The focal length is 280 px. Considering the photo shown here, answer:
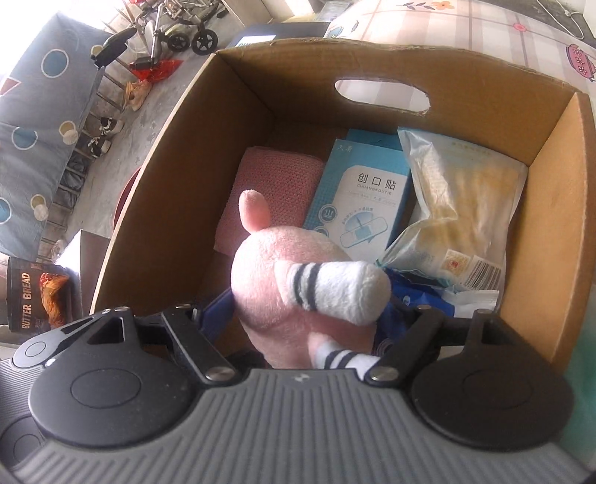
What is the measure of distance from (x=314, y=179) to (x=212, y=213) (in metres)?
0.115

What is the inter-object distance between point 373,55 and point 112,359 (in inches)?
9.36

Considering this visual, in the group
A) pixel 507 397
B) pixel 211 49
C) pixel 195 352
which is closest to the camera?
pixel 507 397

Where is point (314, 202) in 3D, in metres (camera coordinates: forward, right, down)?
(0.256, 0.011, -0.025)

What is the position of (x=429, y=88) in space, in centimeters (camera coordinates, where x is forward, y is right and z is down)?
(18.2, 9.8, -11.1)

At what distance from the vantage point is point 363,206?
238 millimetres

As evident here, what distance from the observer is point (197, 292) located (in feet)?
0.956

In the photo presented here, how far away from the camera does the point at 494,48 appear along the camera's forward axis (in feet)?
0.832

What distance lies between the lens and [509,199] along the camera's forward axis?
0.174 meters

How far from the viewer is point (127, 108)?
6.437 feet

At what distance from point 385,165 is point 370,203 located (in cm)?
4.0

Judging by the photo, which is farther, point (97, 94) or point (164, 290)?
point (97, 94)

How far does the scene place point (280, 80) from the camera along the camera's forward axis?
0.252 m

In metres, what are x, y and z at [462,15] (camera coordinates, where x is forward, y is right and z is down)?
(0.287, 0.250, -0.337)

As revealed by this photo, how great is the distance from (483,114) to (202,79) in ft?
0.835

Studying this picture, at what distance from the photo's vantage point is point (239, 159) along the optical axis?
30.0 cm

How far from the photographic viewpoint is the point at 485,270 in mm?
166

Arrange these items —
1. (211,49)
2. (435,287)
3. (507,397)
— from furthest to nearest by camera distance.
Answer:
(211,49), (435,287), (507,397)

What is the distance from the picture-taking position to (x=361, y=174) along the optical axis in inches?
9.80

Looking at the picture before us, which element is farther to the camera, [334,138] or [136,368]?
[334,138]

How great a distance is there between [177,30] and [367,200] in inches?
90.39

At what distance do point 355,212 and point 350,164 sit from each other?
0.050 m
